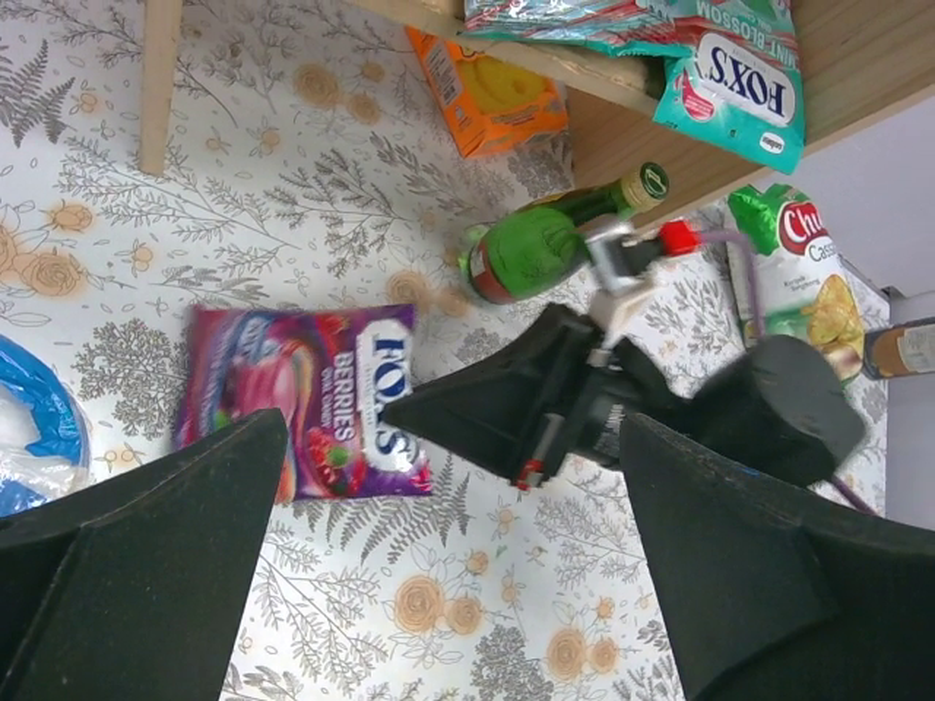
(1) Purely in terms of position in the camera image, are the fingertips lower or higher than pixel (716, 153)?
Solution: lower
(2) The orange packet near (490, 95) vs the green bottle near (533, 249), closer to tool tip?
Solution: the green bottle
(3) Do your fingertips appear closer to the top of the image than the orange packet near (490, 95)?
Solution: no
